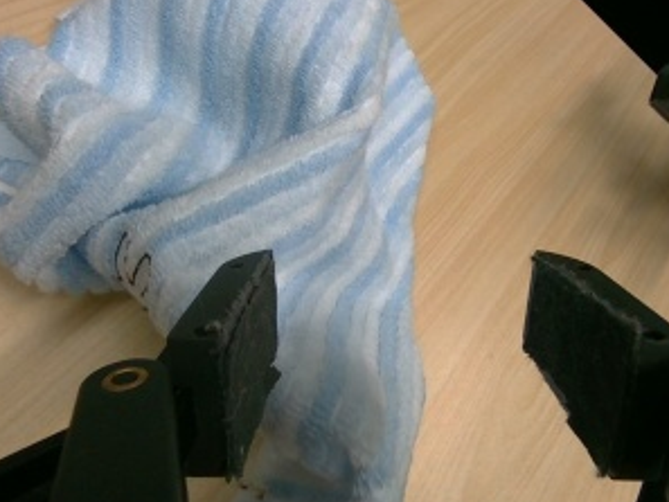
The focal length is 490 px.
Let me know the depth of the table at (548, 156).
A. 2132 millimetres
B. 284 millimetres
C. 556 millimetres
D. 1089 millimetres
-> B.
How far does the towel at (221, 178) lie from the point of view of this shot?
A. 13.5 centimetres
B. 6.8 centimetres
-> A.
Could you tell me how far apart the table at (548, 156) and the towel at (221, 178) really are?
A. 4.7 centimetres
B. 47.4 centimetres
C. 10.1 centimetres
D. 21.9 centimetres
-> D.
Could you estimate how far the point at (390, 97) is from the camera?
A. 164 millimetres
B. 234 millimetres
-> B.
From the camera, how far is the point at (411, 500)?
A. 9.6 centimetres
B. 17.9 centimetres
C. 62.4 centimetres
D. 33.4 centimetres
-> B.
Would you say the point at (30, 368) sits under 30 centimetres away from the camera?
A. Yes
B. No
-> A.
